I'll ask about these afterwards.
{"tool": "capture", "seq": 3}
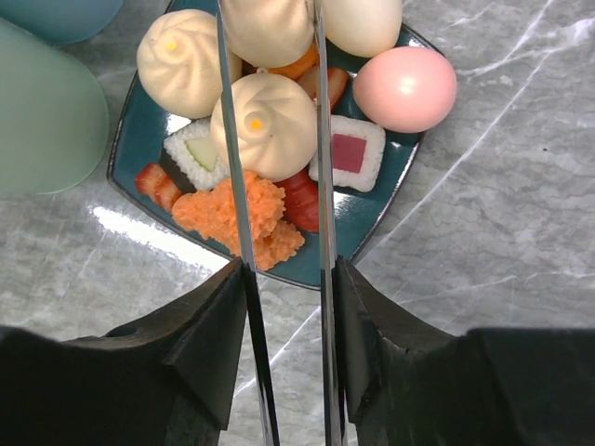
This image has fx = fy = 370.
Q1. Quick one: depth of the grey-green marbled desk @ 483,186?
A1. 251 millimeters

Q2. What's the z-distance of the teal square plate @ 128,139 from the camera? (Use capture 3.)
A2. 241 millimeters

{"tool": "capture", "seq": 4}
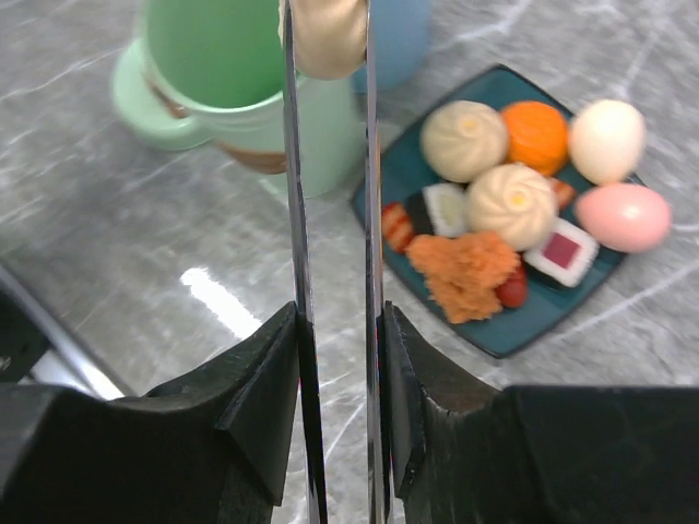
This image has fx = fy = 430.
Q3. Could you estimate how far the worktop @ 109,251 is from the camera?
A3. 371 millimeters

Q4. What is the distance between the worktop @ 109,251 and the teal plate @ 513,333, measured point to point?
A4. 340 millimeters

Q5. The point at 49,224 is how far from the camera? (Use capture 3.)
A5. 273 millimeters

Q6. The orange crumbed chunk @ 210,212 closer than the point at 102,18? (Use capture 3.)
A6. Yes

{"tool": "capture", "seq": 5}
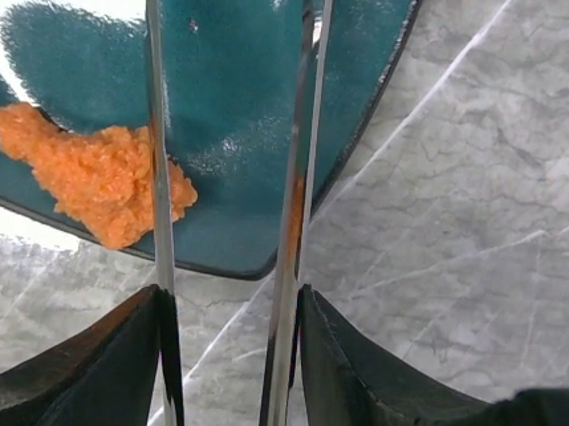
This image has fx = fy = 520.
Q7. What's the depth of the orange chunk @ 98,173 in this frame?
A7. 163 millimeters

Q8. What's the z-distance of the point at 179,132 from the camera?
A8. 193 millimeters

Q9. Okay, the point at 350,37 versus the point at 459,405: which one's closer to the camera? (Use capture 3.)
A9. The point at 459,405

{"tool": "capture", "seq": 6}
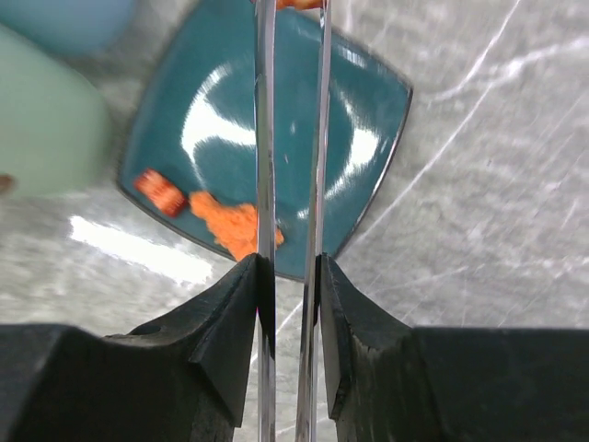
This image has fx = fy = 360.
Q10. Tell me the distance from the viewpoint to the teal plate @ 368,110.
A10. 272 millimeters

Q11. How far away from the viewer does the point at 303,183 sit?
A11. 278 millimeters

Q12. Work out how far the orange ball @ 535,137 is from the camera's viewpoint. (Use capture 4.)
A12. 309 millimeters

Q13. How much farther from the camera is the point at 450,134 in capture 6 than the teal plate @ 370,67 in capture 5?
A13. 98 millimeters

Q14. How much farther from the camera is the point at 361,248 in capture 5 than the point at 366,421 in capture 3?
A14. 158 millimeters

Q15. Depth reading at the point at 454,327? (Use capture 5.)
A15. 246 millimeters

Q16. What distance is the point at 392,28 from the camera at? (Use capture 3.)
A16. 204 millimeters

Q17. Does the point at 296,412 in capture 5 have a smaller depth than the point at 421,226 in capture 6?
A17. Yes

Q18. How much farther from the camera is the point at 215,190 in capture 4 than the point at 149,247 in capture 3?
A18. 101 millimeters

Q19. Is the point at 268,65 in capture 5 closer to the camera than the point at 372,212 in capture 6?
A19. Yes

